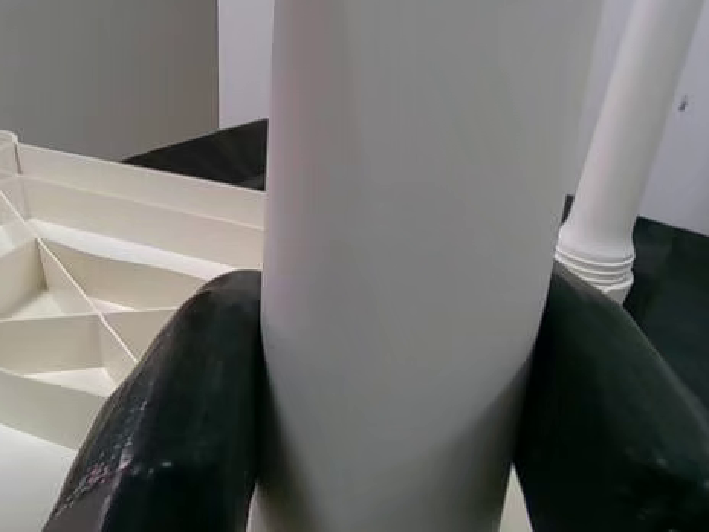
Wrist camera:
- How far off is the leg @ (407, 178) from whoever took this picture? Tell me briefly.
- 2.4 in from the camera.
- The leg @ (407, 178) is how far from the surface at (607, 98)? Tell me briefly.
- Just about 13.1 in.
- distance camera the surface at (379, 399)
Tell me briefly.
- Maybe 2.6 in.
